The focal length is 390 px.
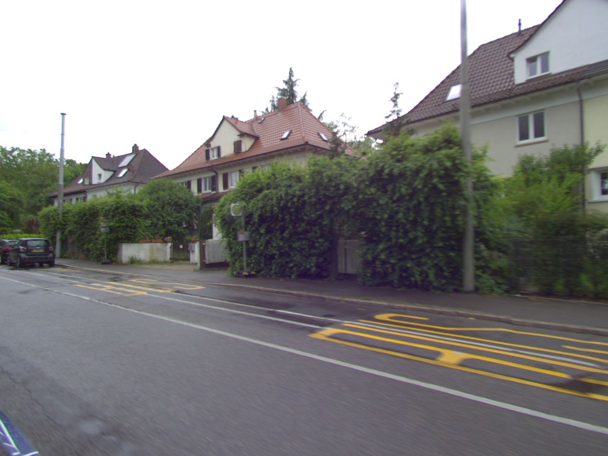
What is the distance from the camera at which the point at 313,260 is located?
11985mm

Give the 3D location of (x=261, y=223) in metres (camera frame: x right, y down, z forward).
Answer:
(-1.45, -0.14, 13.44)

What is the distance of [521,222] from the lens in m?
10.2

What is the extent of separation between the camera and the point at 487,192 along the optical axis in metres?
9.28

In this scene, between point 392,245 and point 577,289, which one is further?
point 392,245

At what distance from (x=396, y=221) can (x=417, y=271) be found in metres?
1.33

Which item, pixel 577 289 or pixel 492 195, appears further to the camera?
pixel 492 195

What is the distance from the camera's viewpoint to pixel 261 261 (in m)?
13.3

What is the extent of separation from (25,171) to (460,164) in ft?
303

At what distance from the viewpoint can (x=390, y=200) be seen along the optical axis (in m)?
9.90

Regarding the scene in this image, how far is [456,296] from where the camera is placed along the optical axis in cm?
879

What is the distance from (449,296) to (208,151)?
28617 millimetres

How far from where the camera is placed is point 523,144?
16.6 metres

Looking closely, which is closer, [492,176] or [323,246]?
[492,176]

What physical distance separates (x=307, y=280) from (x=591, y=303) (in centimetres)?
720

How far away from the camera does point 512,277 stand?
9.16 meters

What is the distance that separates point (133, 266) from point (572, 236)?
64.3 ft

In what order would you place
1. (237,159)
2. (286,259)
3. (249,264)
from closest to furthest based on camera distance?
1. (286,259)
2. (249,264)
3. (237,159)

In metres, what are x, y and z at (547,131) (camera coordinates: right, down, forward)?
(11.44, -4.41, 18.16)

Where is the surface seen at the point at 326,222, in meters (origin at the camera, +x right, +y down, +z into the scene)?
(0.66, -0.17, 11.31)

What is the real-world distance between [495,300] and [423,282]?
68.3 inches

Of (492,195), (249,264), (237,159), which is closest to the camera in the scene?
(492,195)

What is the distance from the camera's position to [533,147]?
16.4 meters
